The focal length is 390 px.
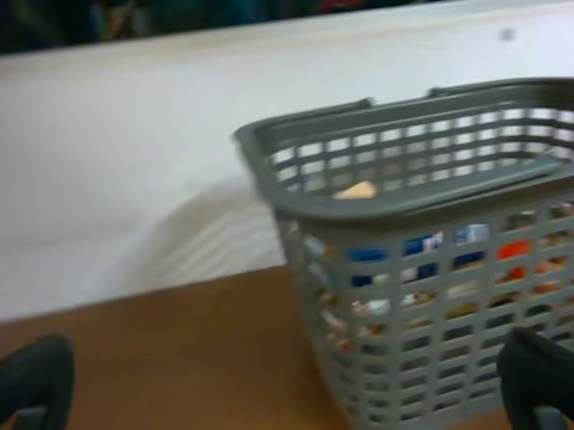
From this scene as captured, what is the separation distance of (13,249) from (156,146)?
10.85 inches

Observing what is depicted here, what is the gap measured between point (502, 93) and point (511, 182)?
372mm

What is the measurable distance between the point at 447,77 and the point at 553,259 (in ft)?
1.398

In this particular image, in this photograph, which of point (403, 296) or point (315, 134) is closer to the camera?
point (403, 296)

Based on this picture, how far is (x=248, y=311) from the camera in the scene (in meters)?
0.586

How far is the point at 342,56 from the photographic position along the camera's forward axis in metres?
0.584

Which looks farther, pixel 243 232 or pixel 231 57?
pixel 243 232

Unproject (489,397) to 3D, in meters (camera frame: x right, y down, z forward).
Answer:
(0.192, 0.173, 0.356)

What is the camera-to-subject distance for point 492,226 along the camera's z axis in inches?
9.59

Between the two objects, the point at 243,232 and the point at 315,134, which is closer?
the point at 315,134

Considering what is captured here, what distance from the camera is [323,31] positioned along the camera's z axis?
56.8 centimetres

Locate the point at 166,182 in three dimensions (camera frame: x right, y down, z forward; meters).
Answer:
(-0.185, -0.051, 0.611)

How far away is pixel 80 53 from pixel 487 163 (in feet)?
1.923

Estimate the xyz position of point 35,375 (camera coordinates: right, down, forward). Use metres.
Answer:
(-0.052, 0.033, 0.082)

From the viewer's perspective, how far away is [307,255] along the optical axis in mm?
283

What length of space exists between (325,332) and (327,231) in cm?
12.4

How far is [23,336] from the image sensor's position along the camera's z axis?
0.609 meters

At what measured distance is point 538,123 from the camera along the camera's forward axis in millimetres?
514

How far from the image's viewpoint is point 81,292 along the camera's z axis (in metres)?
0.657

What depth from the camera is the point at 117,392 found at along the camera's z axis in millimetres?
477

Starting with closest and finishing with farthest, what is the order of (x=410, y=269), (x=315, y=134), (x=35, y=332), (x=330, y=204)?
(x=330, y=204) < (x=410, y=269) < (x=315, y=134) < (x=35, y=332)

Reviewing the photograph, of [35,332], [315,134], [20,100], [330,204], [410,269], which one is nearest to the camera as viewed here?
[330,204]

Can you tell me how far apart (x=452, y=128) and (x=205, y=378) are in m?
0.459
